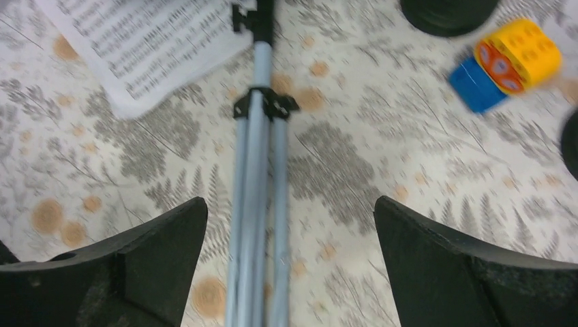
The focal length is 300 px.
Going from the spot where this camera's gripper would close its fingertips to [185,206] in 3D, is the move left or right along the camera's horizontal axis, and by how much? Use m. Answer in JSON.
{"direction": "left", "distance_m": 0.045}

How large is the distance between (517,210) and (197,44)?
0.40 meters

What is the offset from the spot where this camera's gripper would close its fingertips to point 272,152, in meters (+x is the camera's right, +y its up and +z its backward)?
(-0.019, 0.033, -0.158)

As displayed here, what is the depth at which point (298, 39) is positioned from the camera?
1.146 feet

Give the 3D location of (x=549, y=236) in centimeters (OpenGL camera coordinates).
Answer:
(25.3, -6.9, -28.6)

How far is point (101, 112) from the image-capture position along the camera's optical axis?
356mm

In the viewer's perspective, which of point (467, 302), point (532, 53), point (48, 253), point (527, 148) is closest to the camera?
point (467, 302)

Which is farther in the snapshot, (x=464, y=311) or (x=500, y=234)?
(x=500, y=234)

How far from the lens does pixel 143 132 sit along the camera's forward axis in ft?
1.14

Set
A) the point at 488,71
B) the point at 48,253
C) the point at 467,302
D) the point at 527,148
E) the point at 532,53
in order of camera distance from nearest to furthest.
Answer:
the point at 467,302
the point at 532,53
the point at 488,71
the point at 527,148
the point at 48,253

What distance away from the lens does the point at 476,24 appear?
0.32m

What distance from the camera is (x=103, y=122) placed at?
13.91 inches

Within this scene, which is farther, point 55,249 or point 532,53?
point 55,249

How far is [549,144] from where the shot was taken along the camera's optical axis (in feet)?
0.99

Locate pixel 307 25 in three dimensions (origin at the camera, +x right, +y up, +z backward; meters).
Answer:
(0.019, 0.169, -0.352)

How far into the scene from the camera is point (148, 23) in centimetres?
37.2

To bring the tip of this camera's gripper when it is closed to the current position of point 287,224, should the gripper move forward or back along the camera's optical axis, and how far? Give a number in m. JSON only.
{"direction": "forward", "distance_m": 0.162}

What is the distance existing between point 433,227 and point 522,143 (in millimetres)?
285

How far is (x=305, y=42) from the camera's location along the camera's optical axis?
34.8 centimetres

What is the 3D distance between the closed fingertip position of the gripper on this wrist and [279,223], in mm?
164

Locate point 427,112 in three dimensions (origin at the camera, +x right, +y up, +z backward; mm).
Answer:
(148, 59, -320)

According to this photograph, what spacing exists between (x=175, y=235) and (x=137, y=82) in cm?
31.3

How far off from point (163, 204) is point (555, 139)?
42.3cm

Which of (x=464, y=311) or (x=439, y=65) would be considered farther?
(x=439, y=65)

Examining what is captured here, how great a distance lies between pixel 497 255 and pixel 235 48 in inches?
13.54

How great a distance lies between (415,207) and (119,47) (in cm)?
40.1

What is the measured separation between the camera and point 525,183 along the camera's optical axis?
0.975ft
